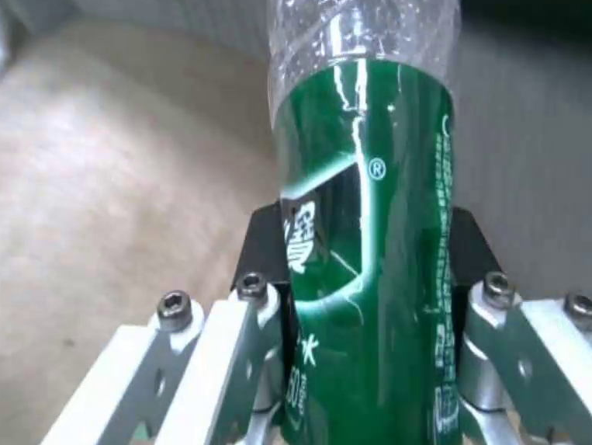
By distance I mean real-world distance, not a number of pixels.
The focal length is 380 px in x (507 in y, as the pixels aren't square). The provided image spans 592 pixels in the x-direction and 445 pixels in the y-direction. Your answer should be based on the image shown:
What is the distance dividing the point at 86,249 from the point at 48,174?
15.3 centimetres

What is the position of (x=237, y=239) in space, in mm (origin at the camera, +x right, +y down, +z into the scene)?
(-71, 15, 471)

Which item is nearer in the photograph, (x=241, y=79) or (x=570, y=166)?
(x=570, y=166)

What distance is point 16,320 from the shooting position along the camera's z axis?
47.5 centimetres

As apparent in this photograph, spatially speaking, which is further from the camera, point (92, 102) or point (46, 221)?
point (92, 102)

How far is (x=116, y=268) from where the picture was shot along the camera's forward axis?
0.481 m

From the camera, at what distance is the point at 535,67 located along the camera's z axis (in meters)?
0.230

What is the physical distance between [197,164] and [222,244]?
0.393 ft

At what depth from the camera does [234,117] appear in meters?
0.574

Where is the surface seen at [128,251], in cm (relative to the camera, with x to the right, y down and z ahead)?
(-21.1, 2.7, 49.2)

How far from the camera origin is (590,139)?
0.773 ft

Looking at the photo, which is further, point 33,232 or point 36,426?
point 33,232

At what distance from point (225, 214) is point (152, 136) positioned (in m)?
0.186

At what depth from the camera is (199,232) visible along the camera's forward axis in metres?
0.484

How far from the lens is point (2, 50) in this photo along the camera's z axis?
27.21 inches

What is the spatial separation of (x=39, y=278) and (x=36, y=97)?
12.65 inches

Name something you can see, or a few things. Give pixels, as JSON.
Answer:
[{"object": "clear water bottle", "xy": [365, 185]}]

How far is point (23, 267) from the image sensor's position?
50.9 cm
